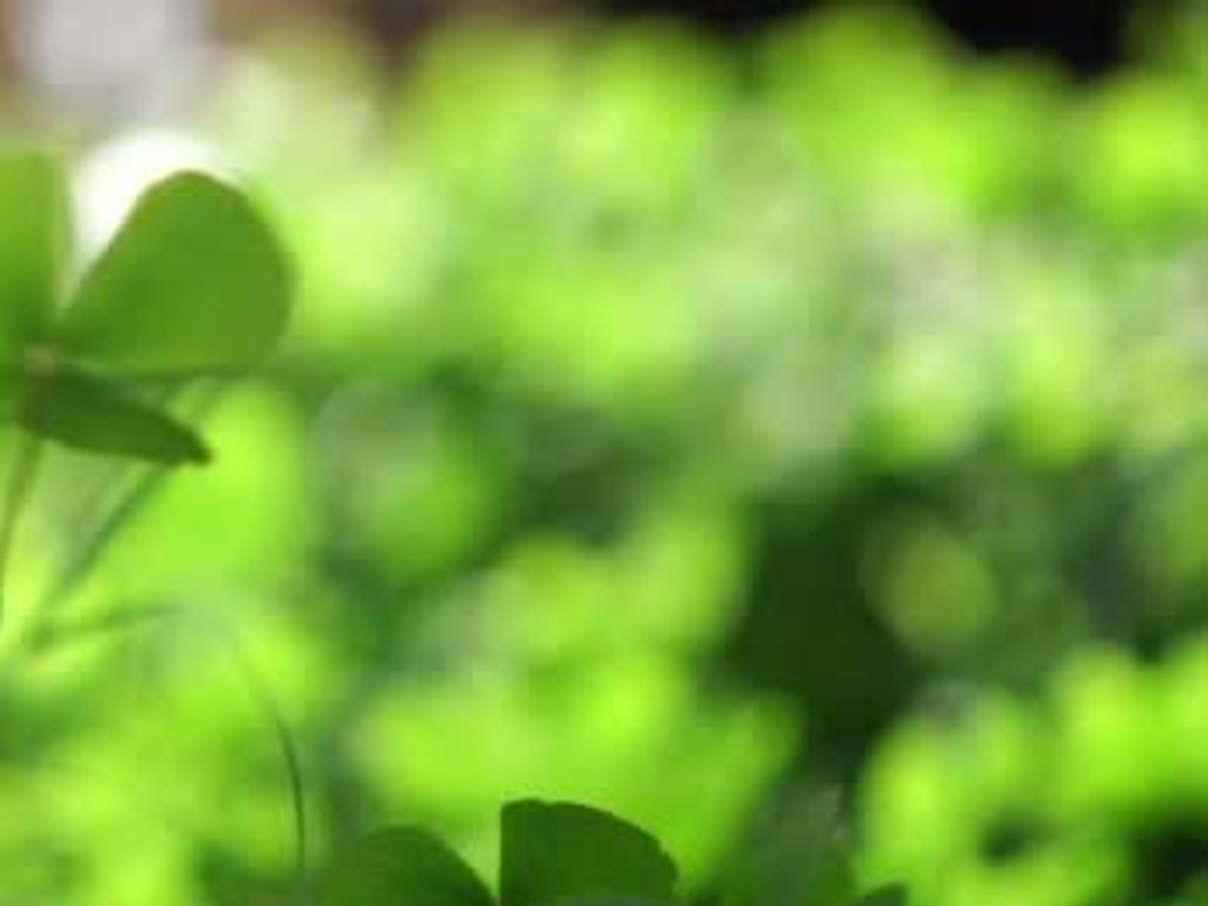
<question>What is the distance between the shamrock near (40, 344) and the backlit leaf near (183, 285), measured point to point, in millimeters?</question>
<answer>10 mm</answer>
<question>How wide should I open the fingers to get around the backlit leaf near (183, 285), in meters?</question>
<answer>0.015 m</answer>
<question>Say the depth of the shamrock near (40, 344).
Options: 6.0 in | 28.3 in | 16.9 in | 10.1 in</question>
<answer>10.1 in</answer>
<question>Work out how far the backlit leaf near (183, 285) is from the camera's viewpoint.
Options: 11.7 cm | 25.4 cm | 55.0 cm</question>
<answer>25.4 cm</answer>
